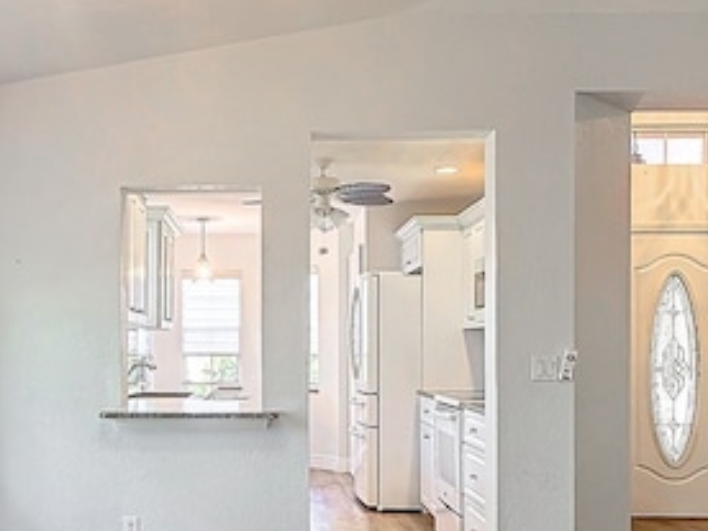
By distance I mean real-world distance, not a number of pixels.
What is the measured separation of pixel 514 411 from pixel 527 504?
0.44 metres

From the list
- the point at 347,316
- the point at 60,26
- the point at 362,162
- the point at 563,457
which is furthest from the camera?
the point at 347,316

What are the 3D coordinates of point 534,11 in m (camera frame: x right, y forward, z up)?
(0.83, 4.65, 1.19)

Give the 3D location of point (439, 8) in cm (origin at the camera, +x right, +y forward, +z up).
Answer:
(39, 459, 121)

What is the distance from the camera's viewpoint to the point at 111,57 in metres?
4.33

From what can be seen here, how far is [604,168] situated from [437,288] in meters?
2.36

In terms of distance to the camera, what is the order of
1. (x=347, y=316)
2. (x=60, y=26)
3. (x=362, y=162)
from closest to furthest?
1. (x=60, y=26)
2. (x=362, y=162)
3. (x=347, y=316)

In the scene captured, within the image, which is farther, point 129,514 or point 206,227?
point 206,227

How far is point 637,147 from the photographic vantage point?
286 inches

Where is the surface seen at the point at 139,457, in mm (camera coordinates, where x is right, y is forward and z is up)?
(-1028, 4341, -922)

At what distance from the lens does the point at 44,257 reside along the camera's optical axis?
4.38 metres

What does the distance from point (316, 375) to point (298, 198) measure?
566 centimetres

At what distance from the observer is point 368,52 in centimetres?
458

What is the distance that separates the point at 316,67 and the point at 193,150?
2.32 feet

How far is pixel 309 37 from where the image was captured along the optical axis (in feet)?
14.9

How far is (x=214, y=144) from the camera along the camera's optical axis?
14.7 feet

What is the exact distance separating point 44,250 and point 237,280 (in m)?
5.75

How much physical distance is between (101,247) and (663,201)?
4453 millimetres

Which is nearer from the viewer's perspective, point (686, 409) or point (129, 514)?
point (129, 514)

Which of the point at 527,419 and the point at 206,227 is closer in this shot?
the point at 527,419

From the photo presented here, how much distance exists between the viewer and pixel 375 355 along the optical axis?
23.0 ft

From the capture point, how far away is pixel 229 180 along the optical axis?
4458mm

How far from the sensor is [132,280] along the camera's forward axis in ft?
16.8
